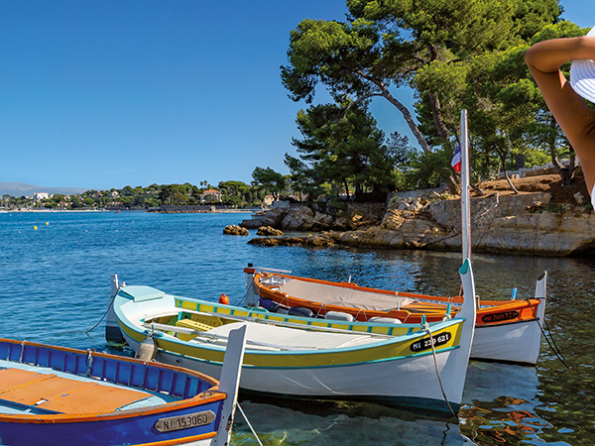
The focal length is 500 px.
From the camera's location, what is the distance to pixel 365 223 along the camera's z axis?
4809 centimetres

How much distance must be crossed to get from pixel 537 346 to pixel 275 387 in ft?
19.1

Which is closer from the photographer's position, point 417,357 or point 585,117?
point 585,117

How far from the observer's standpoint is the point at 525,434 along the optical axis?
25.1 ft

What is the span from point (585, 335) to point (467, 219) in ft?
19.0

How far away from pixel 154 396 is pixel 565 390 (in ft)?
24.4

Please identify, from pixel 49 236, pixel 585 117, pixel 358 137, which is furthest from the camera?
pixel 49 236

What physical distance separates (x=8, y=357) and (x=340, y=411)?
5.74 m

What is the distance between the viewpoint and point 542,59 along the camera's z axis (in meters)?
2.06

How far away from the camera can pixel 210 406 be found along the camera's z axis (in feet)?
18.6

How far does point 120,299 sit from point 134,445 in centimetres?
728

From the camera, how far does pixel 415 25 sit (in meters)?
35.7

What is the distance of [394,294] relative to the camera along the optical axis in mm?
13591

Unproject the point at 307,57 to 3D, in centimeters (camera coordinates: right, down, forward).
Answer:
(86, -1315, 3991)

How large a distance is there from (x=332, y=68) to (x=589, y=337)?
32.0m

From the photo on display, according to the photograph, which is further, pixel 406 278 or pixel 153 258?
pixel 153 258

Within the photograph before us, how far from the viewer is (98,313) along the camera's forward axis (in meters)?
17.8

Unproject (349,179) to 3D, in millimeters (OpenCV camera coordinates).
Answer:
(5619, -4619, 53536)

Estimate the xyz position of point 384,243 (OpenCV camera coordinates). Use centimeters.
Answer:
(630, 147, 3599)

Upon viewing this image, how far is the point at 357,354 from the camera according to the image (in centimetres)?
843

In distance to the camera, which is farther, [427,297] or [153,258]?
[153,258]

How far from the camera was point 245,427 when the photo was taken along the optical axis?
8251mm

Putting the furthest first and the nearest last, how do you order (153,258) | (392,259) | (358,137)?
(358,137) > (153,258) > (392,259)
